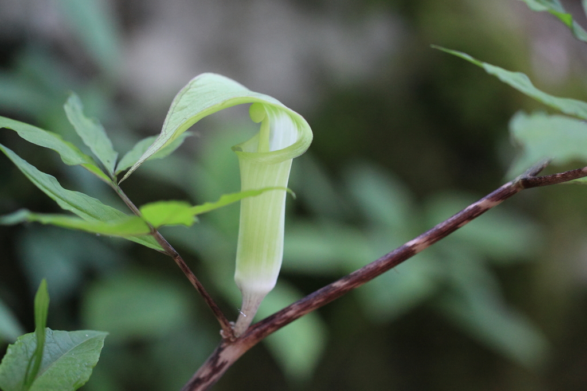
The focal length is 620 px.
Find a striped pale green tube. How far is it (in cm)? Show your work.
Pixel: (254, 175)
Edges: (224, 77), (249, 323)
Apparent size = √((249 − 224)² + (323 − 77)²) = 247 px
Real size ≈ 9.6 cm
Depth = focal length × real size ÷ apparent size = 620 × 9.6 ÷ 247 = 24.1 cm
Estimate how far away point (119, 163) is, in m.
0.253
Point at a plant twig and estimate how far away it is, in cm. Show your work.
Pixel: (184, 268)
Edges: (116, 185), (234, 339)
Apparent size = √((234 − 116)² + (339 − 185)²) = 194 px
Real size ≈ 6.5 cm
Depth = focal length × real size ÷ apparent size = 620 × 6.5 ÷ 194 = 20.8 cm
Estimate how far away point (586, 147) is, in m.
0.303
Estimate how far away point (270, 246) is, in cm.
24.2
